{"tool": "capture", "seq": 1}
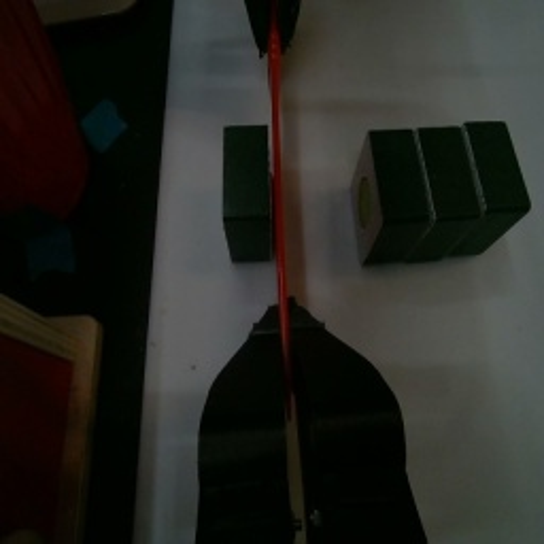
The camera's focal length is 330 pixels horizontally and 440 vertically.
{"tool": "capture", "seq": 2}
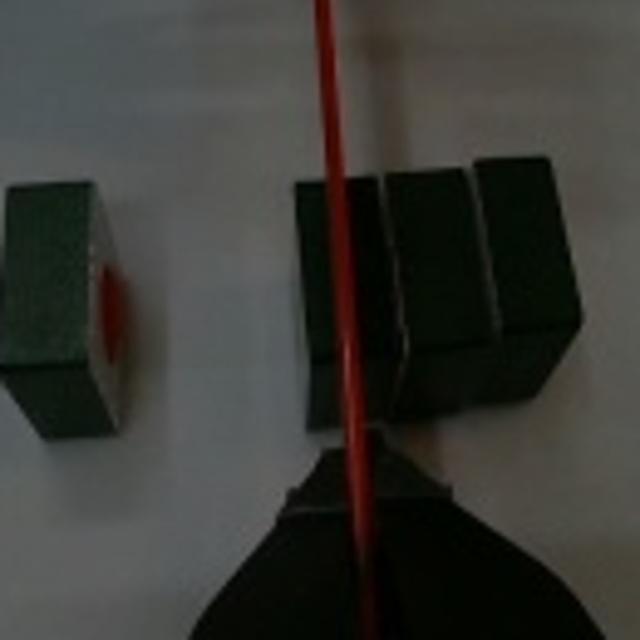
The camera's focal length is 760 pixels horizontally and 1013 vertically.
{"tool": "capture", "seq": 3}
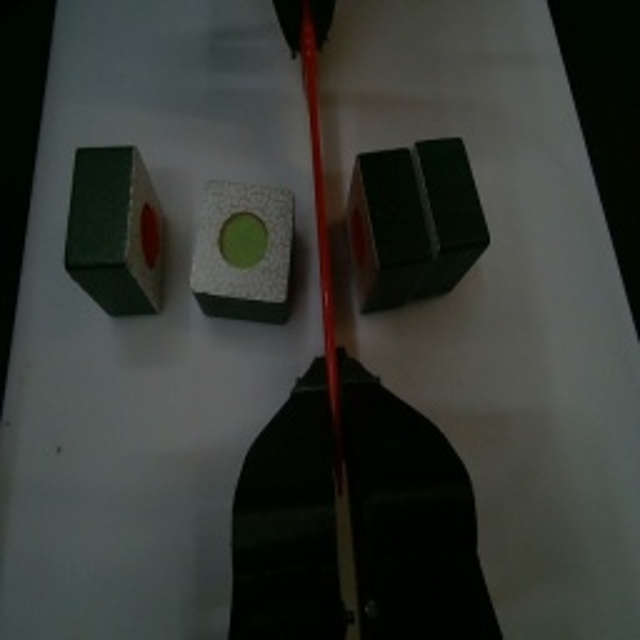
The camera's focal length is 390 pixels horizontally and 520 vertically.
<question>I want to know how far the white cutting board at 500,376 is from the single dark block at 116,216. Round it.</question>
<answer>14 centimeters or so.</answer>
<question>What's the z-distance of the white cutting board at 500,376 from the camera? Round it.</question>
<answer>Roughly 14 centimeters from the viewpoint.</answer>
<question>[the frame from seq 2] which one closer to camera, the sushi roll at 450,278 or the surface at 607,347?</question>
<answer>The sushi roll at 450,278 is in front.</answer>
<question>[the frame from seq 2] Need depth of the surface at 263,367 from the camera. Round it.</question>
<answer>Looks like 20 centimeters.</answer>
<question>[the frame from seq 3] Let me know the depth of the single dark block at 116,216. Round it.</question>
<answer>Roughly 11 centimeters.</answer>
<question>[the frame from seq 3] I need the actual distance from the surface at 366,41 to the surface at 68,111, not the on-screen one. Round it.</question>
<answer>It's about 12 centimeters.</answer>
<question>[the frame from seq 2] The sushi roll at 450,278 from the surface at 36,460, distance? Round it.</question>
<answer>Straight line: 11 centimeters.</answer>
